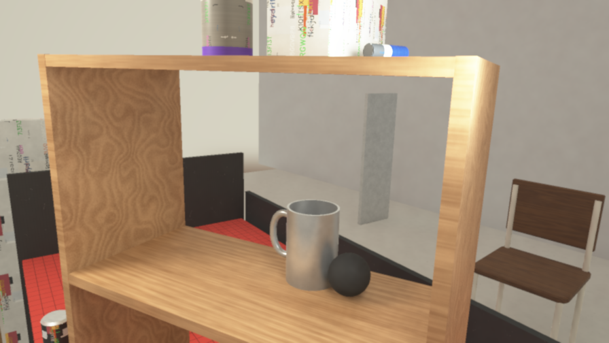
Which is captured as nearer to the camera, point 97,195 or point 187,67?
point 187,67

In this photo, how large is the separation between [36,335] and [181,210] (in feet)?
1.728

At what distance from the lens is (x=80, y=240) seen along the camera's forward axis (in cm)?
61.3

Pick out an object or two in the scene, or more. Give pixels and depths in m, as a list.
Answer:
- ball [349,274]: 0.536 m
- mug [308,242]: 0.559 m
- battery [385,50]: 0.397 m

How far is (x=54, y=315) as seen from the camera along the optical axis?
0.821 meters

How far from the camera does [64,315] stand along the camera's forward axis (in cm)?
82.1

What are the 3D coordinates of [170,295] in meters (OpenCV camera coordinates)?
(-0.174, 0.162, 0.553)

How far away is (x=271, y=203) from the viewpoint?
5.379ft

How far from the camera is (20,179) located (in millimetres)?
1304

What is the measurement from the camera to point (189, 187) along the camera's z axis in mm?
1632

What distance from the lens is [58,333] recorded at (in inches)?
31.58

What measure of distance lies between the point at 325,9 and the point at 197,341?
84.4 centimetres

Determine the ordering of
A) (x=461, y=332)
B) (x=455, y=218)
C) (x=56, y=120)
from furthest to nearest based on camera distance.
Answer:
(x=56, y=120) > (x=461, y=332) > (x=455, y=218)

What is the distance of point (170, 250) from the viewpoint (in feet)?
2.265

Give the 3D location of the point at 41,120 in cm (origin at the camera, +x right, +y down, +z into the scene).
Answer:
(-114.2, -22.3, 184.2)

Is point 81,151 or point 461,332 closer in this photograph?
point 461,332

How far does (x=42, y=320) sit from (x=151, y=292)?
1.327ft

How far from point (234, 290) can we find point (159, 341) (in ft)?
1.036
